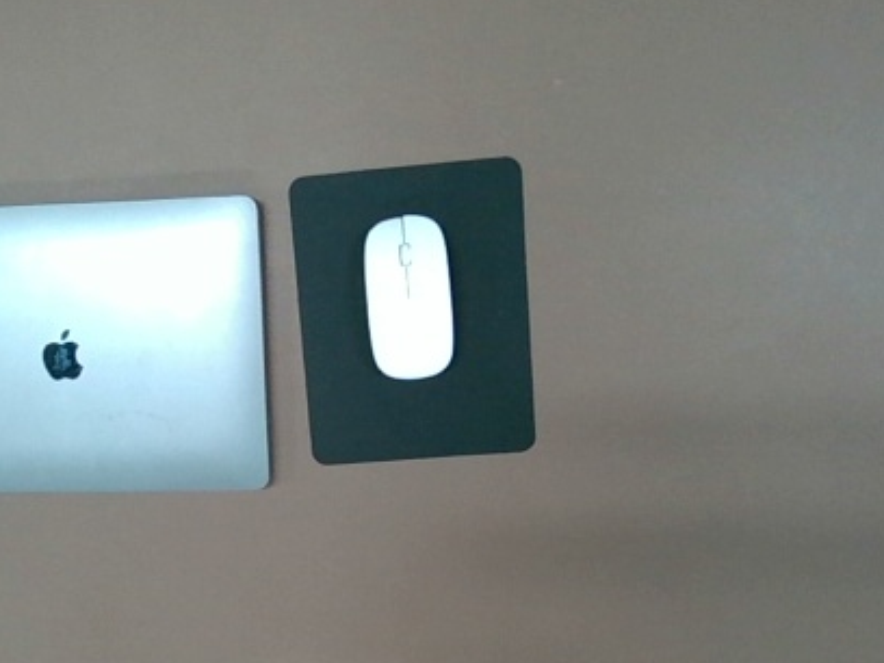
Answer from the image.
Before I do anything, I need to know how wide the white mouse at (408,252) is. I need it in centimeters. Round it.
My estimate is 6 cm.
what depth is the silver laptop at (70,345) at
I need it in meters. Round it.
Approximately 0.62 m.
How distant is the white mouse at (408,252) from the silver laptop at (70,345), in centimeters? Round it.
roughly 26 cm
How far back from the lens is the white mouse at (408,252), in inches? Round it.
Maybe 23 in.
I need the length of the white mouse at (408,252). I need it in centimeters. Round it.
It's about 11 cm long.
